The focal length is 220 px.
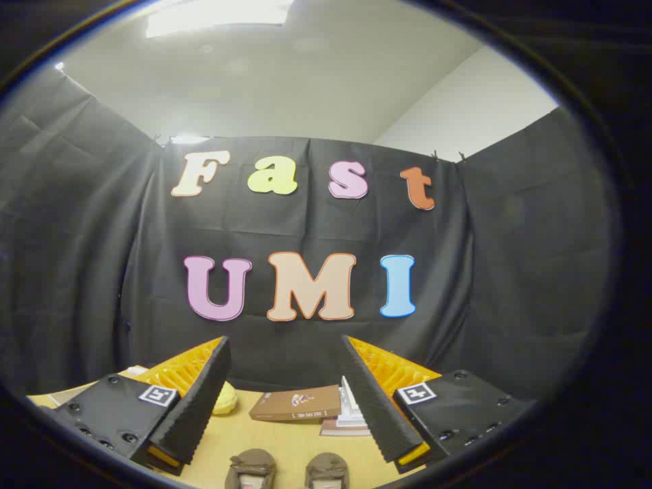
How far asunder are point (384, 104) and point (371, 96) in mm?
168

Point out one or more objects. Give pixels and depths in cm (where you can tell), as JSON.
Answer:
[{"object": "flat brown box", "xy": [297, 403], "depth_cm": 49.4}, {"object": "wooden table", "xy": [286, 441]}]

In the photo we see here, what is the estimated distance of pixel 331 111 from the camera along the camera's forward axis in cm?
187.0

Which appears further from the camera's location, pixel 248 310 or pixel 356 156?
pixel 356 156

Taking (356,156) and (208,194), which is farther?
(356,156)

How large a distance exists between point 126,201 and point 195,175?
0.417m

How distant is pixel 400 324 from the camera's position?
89.4 centimetres

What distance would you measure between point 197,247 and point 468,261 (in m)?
1.323

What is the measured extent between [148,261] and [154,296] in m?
0.203

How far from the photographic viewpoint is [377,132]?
2190 mm

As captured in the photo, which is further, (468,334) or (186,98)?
(186,98)

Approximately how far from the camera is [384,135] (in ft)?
7.240

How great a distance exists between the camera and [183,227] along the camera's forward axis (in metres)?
0.917

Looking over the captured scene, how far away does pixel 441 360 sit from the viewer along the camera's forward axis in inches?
33.28

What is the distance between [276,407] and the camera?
472 mm

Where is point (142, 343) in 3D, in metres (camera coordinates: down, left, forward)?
(0.530, 0.825, 0.661)

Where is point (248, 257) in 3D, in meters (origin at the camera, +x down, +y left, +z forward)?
(0.060, 0.329, 0.905)

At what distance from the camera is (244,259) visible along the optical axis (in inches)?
35.41
